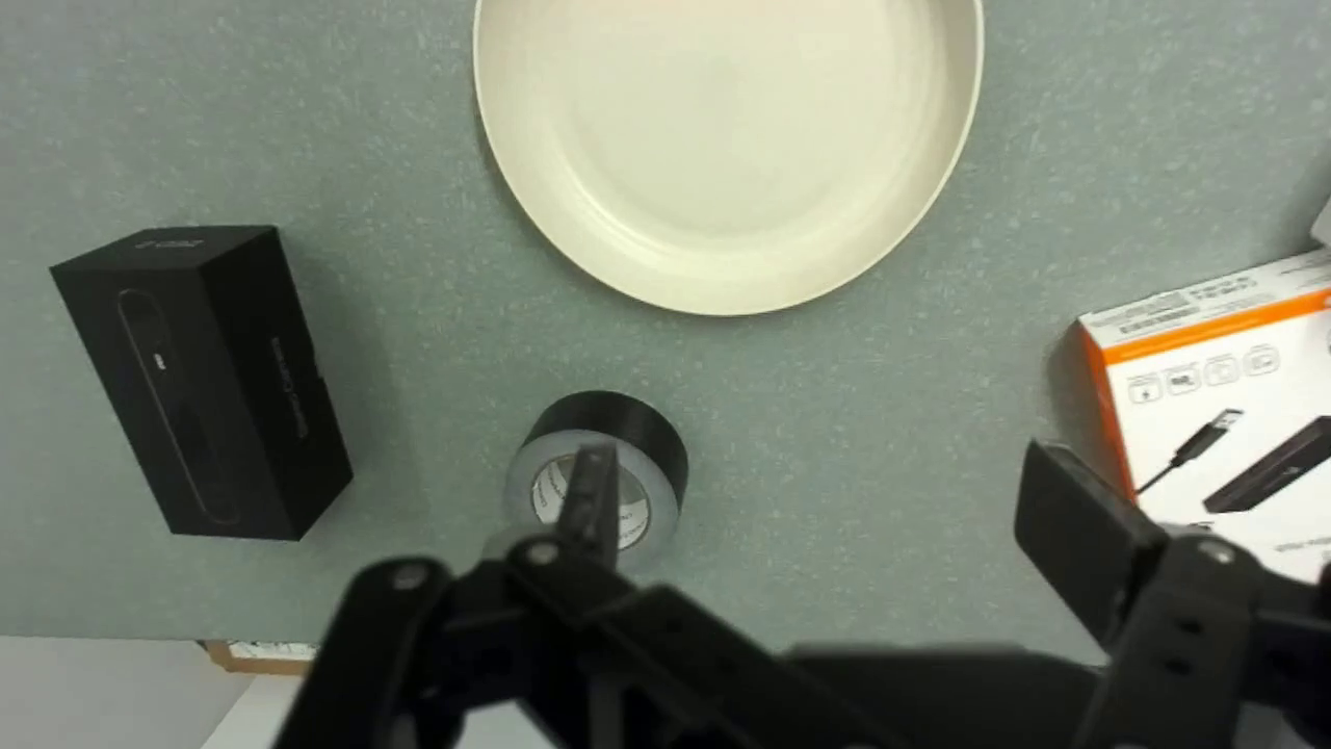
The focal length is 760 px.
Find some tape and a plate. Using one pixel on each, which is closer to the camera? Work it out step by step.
Tape: pixel (598, 417), depth ≈ 48.6 cm
Plate: pixel (728, 133), depth ≈ 41.8 cm
Comparison: 41.8 < 48.6
Answer: plate
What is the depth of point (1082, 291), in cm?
43.2
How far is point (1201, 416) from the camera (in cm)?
41.1
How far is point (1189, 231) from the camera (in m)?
0.409
